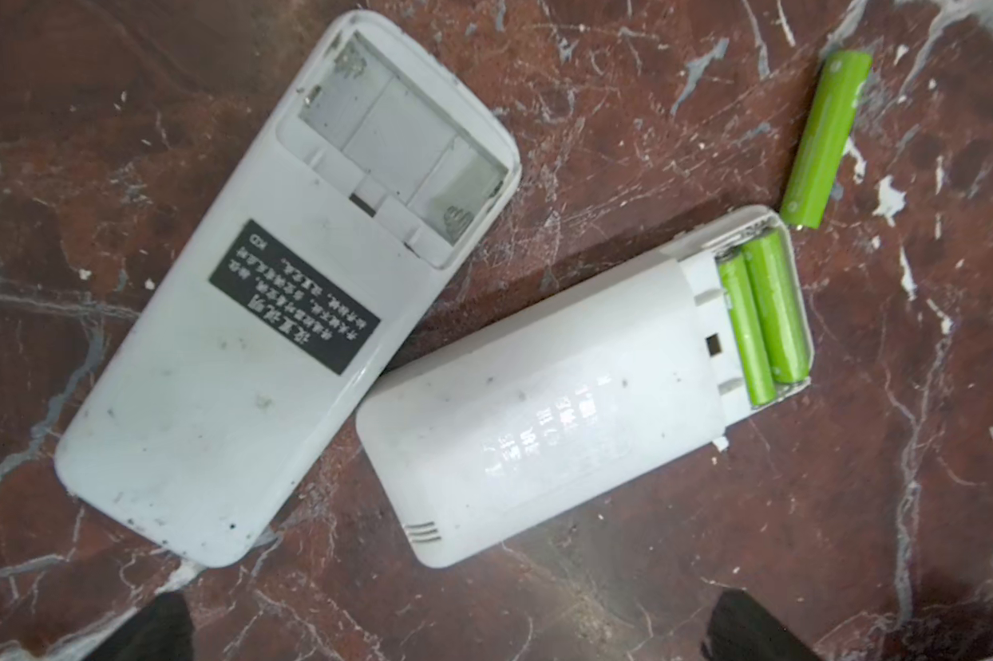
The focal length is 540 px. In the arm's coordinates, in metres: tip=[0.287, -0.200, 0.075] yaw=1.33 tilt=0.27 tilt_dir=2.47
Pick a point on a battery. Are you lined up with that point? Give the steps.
Battery: pixel (777, 297)
Spot straight below the gripper: (424, 478)
Offset right in the picture ≈ 0.097 m
Offset up in the picture ≈ 0.043 m
Picture right, in the arm's axes = (cos(yaw), sin(yaw)) = (cos(1.33), sin(1.33)) = (0.238, 0.971)
Picture up, in the arm's axes = (-sin(yaw), cos(yaw)) = (-0.971, 0.238)
Move = offset right * picture right + offset up * picture up = 0.097 * (0.238, 0.971) + 0.043 * (-0.971, 0.238) = (-0.019, 0.104) m
Target = tip + move = (0.287, -0.200) + (-0.019, 0.104) = (0.268, -0.096) m
Length of the move = sqrt((-0.019)^2 + 0.104^2) = 0.106 m
Lined up (within 0.02 m)? 0.106 >= 0.02, so no
